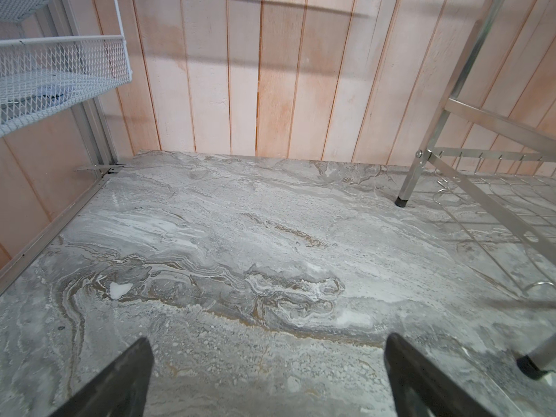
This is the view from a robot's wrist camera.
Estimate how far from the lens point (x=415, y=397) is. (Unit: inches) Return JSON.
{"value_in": 3.1}
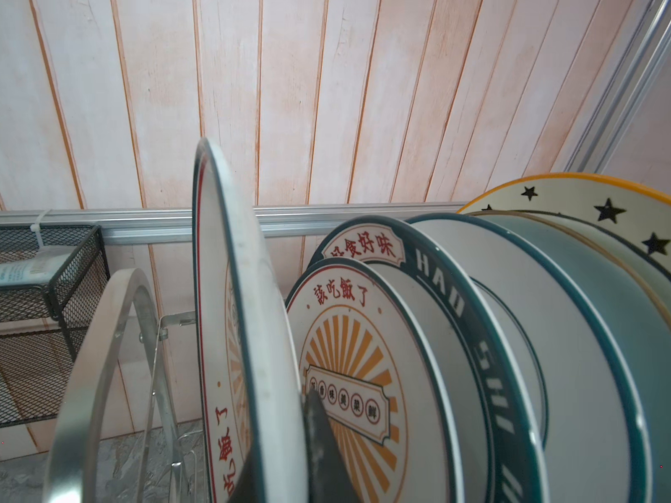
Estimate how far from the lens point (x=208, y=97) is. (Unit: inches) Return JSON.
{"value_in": 12.0}
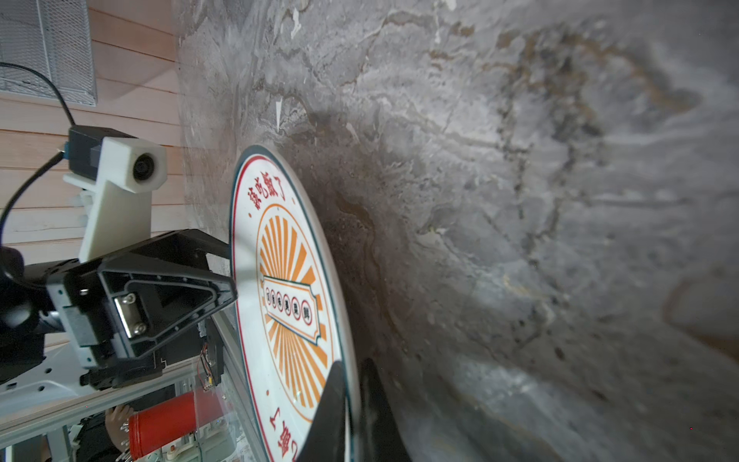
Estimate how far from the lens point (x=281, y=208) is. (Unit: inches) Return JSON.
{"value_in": 5.8}
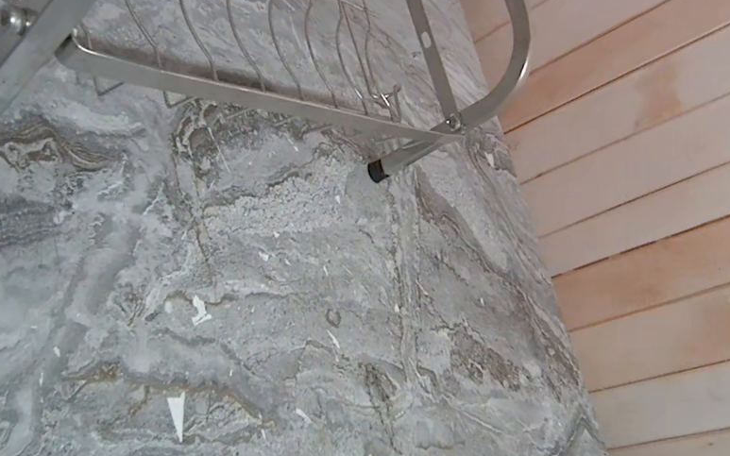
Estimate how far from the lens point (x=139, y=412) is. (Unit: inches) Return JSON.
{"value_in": 10.8}
